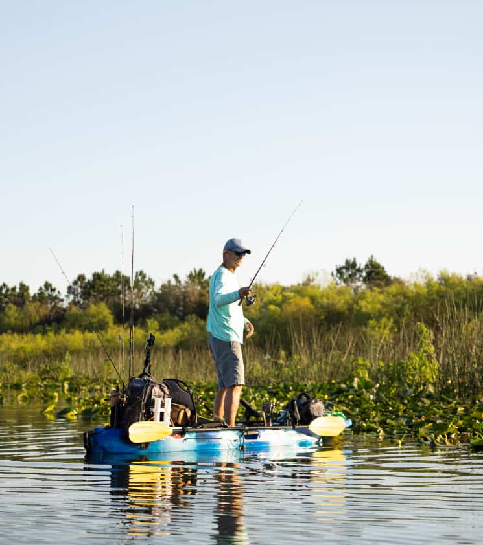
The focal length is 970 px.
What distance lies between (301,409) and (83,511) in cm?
489

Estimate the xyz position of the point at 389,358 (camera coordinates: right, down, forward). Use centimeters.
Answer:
(245, 142, 1594)

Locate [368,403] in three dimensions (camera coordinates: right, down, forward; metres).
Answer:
(1.82, 1.88, 13.84)

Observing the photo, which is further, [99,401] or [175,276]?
[175,276]

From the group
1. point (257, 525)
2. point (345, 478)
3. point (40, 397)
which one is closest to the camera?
point (257, 525)

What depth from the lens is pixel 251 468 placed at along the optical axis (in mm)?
9141

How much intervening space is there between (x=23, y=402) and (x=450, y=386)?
9.57 meters

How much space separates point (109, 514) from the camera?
21.6ft

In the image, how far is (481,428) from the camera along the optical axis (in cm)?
1107

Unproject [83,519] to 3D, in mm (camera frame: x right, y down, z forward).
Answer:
(-1043, 1631, 6371)

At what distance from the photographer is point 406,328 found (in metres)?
25.2

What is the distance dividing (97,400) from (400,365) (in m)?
5.88

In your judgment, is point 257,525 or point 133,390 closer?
point 257,525

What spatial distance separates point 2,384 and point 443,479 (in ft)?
59.6

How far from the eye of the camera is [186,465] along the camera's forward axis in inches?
365

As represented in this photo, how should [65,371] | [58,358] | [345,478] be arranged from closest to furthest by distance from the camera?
1. [345,478]
2. [65,371]
3. [58,358]

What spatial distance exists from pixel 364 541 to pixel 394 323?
21.1 meters

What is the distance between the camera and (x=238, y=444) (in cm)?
1023

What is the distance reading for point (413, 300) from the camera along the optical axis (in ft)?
91.9

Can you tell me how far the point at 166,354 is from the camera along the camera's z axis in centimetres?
2639

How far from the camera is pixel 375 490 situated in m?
7.62

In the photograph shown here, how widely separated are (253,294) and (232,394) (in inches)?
43.9

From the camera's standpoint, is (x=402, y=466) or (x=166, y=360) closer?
(x=402, y=466)
